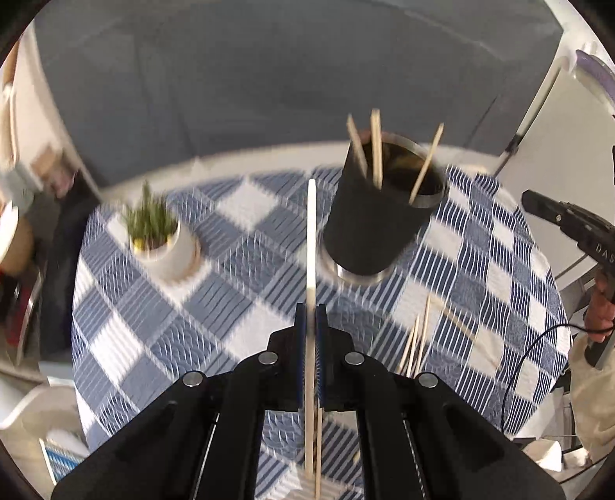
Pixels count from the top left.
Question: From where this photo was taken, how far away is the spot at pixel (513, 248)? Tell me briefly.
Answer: The spot at pixel (513, 248) sits about 39.6cm away.

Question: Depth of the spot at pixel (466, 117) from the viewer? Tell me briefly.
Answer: Around 44.3cm.

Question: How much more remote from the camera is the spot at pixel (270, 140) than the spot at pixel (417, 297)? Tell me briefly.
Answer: Roughly 10.2cm.

